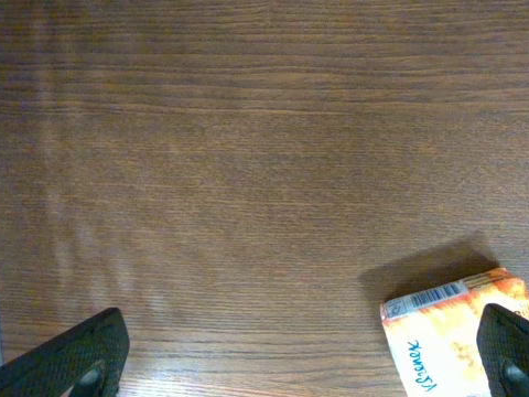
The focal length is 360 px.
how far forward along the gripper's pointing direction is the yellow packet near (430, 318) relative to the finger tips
Approximately 7.1 centimetres.
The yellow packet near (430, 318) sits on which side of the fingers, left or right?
Right.
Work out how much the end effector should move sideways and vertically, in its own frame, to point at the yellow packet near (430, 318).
Right: 6.7 centimetres, down: 6.7 centimetres.
